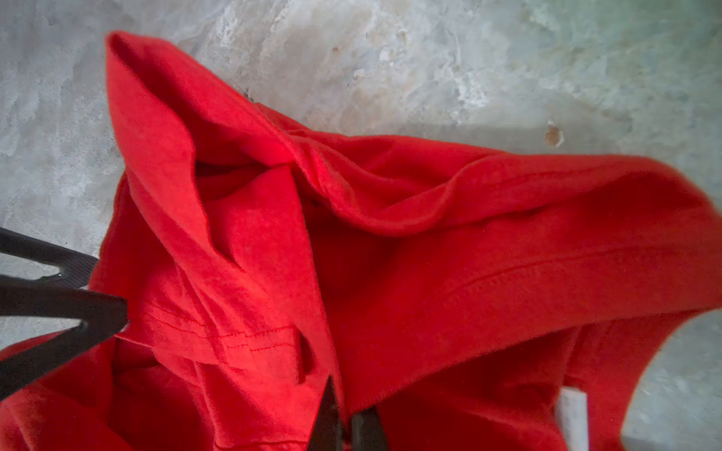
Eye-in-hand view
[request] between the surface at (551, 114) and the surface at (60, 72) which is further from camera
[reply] The surface at (60, 72)
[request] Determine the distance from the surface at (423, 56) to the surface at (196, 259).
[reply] 14.7 cm
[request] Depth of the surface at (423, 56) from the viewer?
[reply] 13.5 cm
